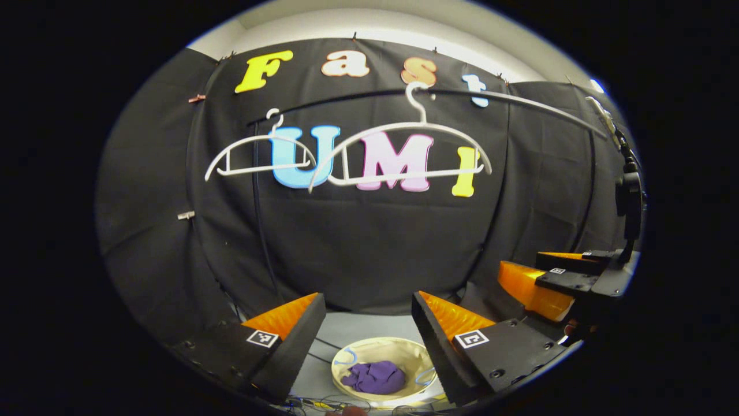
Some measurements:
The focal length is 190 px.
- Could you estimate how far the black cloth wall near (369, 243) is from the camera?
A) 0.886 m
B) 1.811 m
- A
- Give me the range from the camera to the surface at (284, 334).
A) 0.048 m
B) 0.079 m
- B
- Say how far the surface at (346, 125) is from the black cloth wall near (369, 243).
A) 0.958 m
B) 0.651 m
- B
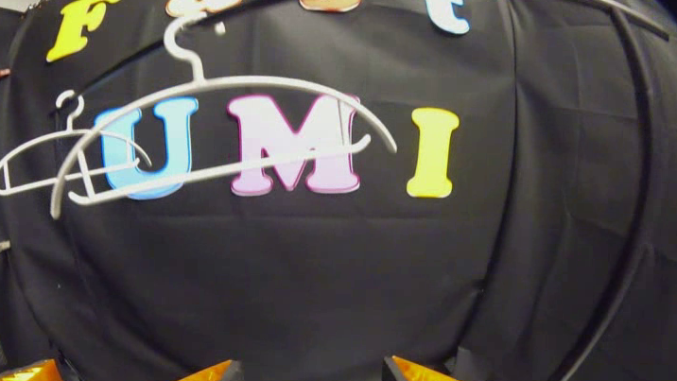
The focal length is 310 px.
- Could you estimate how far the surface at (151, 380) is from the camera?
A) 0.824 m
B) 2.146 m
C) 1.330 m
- A
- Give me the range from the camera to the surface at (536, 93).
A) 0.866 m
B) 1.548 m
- A
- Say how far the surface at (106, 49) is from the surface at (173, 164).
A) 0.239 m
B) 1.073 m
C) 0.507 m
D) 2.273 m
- C
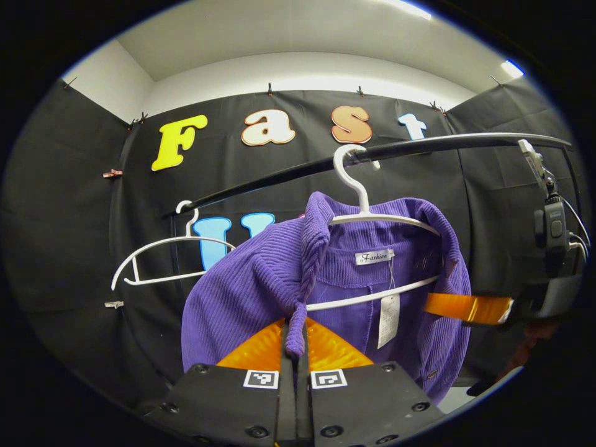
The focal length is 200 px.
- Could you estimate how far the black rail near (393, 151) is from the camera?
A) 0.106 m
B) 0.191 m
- B
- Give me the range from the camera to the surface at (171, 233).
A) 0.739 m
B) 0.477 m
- B
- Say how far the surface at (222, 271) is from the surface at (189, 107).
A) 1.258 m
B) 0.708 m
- A
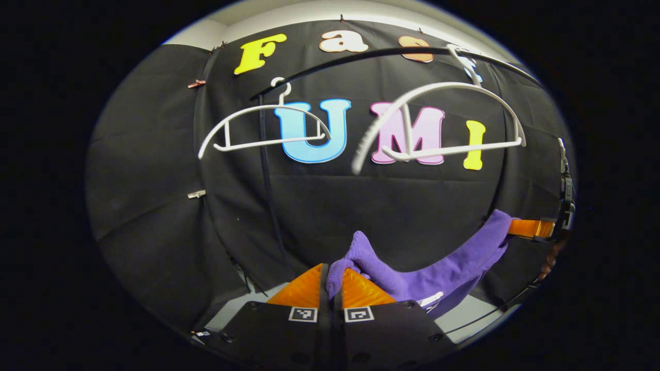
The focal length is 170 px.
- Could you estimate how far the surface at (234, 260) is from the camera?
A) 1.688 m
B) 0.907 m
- B
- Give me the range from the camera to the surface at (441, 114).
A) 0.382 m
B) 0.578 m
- B
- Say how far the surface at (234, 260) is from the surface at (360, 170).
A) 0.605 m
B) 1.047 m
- B
